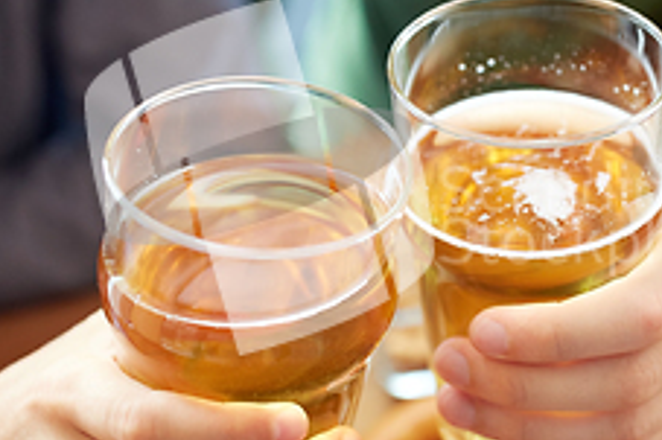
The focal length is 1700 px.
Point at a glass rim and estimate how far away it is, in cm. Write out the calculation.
Location: (237, 249)
Edge pixels: (103, 155), (412, 182)
Size in the image = sqrt((412 - 103)^2 + (182 - 155)^2) = 310 px
Physical size ≈ 8.5 cm
Depth = focal length * physical size / size in the image = 1700 * 8.5 / 310 = 46.6 cm
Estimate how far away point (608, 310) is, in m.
0.51
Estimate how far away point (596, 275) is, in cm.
52.0
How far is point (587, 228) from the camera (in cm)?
50.9
